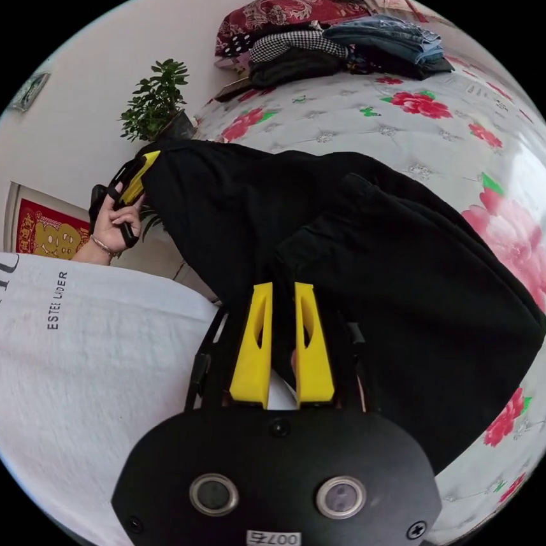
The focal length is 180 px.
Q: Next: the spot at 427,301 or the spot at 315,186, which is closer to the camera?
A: spot at 427,301
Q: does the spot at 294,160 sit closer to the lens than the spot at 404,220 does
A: no
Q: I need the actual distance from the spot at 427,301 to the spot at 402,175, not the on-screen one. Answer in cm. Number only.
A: 21.9
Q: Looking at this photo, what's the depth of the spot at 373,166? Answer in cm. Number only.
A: 27.0
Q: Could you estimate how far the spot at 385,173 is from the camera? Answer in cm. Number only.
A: 25.5
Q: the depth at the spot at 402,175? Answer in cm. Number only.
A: 23.8
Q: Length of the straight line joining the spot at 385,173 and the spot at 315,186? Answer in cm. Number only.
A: 13.2
